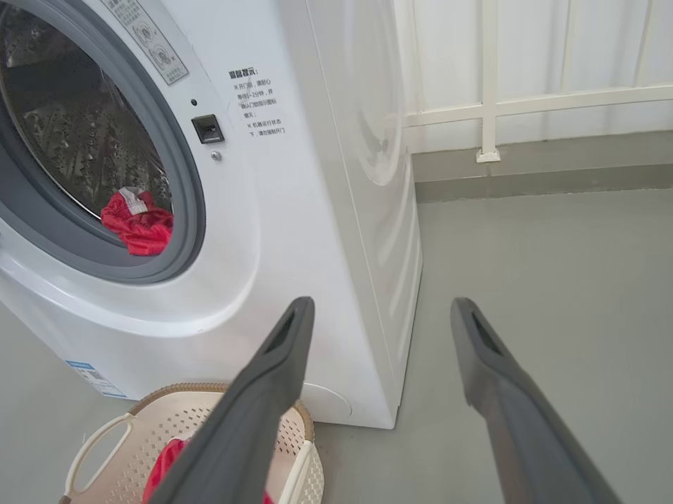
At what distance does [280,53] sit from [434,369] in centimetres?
53.2

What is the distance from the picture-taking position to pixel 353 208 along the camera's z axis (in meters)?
0.349

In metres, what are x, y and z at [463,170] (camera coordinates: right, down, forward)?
(0.396, -0.255, 1.040)

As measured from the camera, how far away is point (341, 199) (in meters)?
0.321

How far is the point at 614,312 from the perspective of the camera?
0.577 metres

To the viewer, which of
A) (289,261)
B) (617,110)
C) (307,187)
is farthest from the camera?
(617,110)

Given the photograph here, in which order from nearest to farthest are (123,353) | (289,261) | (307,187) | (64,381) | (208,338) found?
(307,187)
(289,261)
(208,338)
(123,353)
(64,381)

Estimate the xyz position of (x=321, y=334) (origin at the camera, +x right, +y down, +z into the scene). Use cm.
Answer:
(-1.7, 9.6, 40.5)

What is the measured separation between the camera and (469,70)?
101.8 centimetres

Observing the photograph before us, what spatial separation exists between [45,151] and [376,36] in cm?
48.4

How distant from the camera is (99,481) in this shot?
1.495 feet

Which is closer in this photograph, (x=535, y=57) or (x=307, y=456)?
(x=307, y=456)

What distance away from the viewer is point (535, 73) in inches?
38.70

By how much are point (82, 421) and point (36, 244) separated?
17.02 inches

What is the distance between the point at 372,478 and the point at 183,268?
1.247 feet

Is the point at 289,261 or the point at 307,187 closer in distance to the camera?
the point at 307,187

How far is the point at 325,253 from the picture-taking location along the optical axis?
13.05 inches

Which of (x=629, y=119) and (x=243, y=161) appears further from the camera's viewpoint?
(x=629, y=119)

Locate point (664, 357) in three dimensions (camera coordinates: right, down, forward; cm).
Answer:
(51.7, 16.8, 48.4)

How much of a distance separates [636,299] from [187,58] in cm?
78.2

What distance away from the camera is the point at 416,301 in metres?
0.727

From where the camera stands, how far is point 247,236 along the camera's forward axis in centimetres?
36.4

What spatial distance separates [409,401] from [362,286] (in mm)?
287
